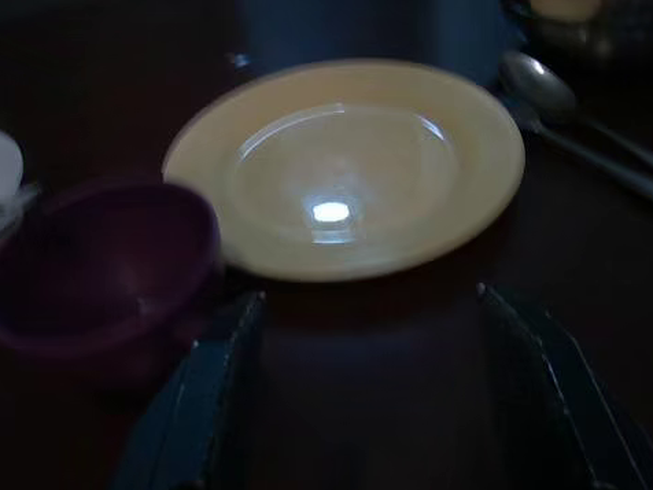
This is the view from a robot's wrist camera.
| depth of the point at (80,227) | 24.8 cm |
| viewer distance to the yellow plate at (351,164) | 32.6 cm |
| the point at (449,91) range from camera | 34.7 cm |
